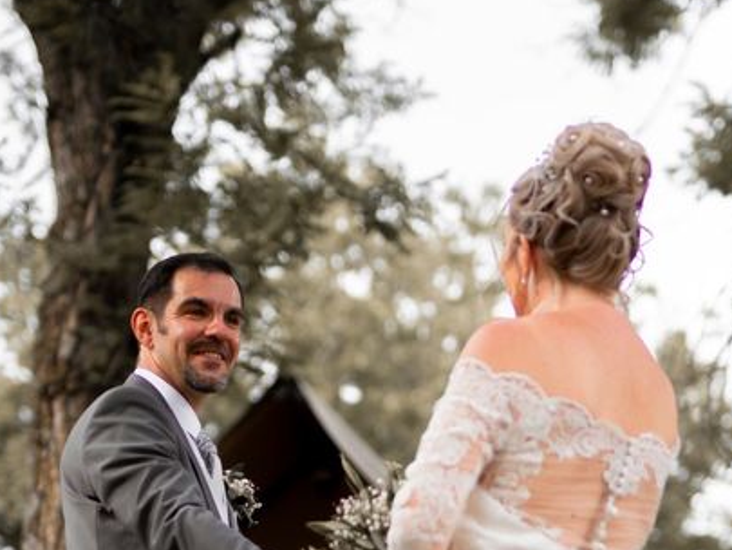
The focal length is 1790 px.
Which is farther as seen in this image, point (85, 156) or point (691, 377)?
point (85, 156)

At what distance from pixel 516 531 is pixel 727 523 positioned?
24.8m

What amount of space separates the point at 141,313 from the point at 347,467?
1.03 meters

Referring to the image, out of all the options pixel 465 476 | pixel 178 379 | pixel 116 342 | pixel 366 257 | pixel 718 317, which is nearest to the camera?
pixel 465 476

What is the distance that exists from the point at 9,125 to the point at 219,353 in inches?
257

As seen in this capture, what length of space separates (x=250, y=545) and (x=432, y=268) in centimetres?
2752

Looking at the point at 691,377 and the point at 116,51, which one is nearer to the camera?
the point at 691,377

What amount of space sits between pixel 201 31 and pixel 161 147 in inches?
25.9

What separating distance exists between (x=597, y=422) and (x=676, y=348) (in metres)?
20.2

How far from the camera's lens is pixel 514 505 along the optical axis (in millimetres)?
2856

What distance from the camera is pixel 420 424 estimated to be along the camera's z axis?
89.2 ft

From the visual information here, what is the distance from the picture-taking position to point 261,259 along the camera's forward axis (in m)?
9.54

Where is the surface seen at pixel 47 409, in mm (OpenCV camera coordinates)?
(-1619, 685, 9185)

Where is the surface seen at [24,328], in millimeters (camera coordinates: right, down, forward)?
(-4739, 738, 25025)

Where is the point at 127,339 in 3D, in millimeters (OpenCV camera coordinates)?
(-1201, 323, 9066)

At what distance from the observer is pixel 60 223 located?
956 cm

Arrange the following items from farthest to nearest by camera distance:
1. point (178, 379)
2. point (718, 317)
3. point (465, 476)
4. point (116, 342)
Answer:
point (116, 342)
point (718, 317)
point (178, 379)
point (465, 476)

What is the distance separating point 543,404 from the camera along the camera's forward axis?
2.85 metres

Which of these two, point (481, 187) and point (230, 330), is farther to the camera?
point (481, 187)

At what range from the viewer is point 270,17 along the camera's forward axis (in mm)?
10443

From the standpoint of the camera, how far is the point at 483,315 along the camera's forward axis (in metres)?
29.5

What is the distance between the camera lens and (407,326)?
30359 mm

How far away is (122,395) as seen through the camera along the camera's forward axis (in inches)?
161
